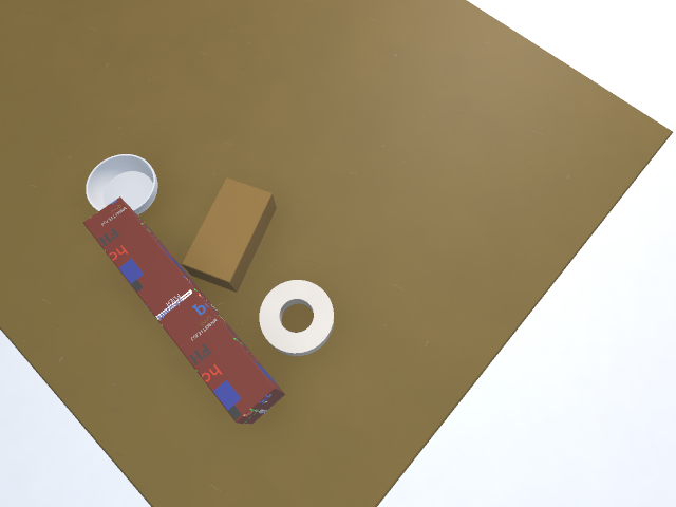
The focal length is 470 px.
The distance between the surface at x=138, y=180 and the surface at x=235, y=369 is 0.253 metres.
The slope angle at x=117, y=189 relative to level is 0 degrees.
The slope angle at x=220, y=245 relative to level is 0 degrees.
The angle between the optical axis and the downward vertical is 20 degrees.
